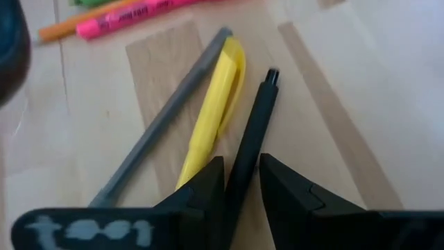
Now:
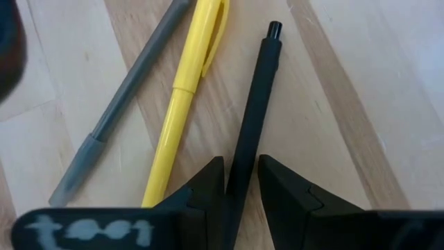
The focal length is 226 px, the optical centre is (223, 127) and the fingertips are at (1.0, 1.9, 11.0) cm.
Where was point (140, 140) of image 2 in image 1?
[151, 194]
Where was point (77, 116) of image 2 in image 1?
[91, 170]
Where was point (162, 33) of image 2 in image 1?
[182, 93]
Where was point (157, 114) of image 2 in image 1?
[171, 173]
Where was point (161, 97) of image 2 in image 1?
[176, 156]
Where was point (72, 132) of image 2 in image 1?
[84, 187]
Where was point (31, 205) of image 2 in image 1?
out of view
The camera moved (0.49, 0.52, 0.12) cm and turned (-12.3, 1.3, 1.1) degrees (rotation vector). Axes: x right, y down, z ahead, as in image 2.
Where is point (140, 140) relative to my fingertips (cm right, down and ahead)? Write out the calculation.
Same point in image 1: (151, 194)
Lens distortion: small
Corrected for the turn = (151, 194) rotated by (12.3, -1.3, -1.1) degrees = (149, 145)
Disparity in x = 149 − 140 = 9 px, too small to triangulate
Estimated depth ≈ 11.6 cm
Right of the camera = (x − centre x) × depth / focal length = (140 − 223) × 11.6 / 226 = -4.3 cm
Down from the camera = (y − centre y) × depth / focal length = (140 − 127) × 11.6 / 226 = 0.7 cm
Offset = (right, down, depth) − fingertips = (-4.3, 0.7, 11.6) − (1.0, 1.9, 11.0) = (-5.3, -1.2, 0.6) cm
If I closed now, would that point be between the fingertips? no
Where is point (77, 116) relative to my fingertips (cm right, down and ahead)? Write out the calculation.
Same point in image 1: (91, 170)
Lens distortion: small
Corrected for the turn = (91, 170) rotated by (12.3, -1.3, -1.1) degrees = (87, 124)
Disparity in x = 87 − 77 = 10 px
Pixels from centre = 87 − 223 = -136 px
Depth = (focal length × move right − pixels from centre × move ahead) / disparity = (226 × 0.49 − (-136) × 0.12) / 10 = (110.74 − (-16.32)) / 10 = 127.06 / 10 = 12.7 cm
Right of the camera = (x − centre x) × depth / focal length = (77 − 223) × 12.7 / 226 = -8.2 cm
Down from the camera = (y − centre y) × depth / focal length = (116 − 127) × 12.7 / 226 = -0.6 cm
Offset = (right, down, depth) − fingertips = (-8.2, -0.6, 12.7) − (1.0, 1.9, 11.0) = (-9.2, -2.5, 1.7) cm
If I closed now, would that point be between the fingertips? no
